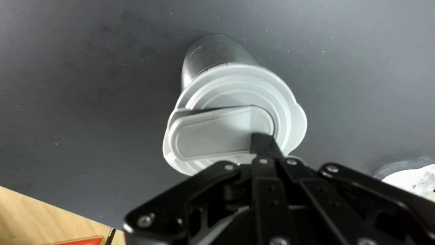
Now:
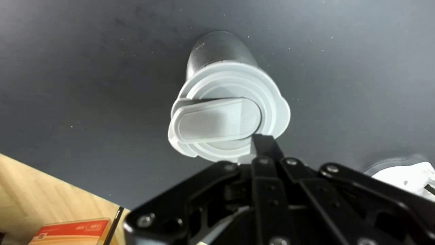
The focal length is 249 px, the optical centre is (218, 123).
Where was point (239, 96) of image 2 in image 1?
[247, 104]
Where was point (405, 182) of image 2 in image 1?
[413, 186]
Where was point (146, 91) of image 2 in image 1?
[137, 102]
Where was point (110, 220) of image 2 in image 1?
[103, 238]
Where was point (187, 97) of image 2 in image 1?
[187, 107]
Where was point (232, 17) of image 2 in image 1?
[227, 20]
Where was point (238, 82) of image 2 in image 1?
[247, 88]
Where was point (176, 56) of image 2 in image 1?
[169, 63]
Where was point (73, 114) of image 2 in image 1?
[58, 129]
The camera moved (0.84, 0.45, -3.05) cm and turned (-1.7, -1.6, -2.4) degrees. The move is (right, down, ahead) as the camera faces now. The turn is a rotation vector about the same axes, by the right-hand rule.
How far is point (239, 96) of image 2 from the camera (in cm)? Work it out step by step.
Match in image 1: (247, 104)
Lens distortion: small
With the camera's turn undone = (247, 104) rotated by (1.7, 1.6, 2.4) degrees = (255, 98)
Shift in x = 255 - 239 = 16 px
Pixels from centre = 255 - 218 = 37 px
Depth = (focal length × move right - pixels from centre × move ahead) / shift = (249 × 0.84 - 37 × (-3.05)) / 16 = (209.16 - (-112.85)) / 16 = 322.01 / 16 = 20.1 cm
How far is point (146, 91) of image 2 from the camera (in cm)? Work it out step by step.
Match in image 1: (137, 102)
Lens distortion: small
With the camera's turn undone = (137, 102) rotated by (1.7, 1.6, 2.4) degrees = (145, 92)
Shift in x = 145 - 146 = -1 px, too small to triangulate
Depth ≈ 43.8 cm
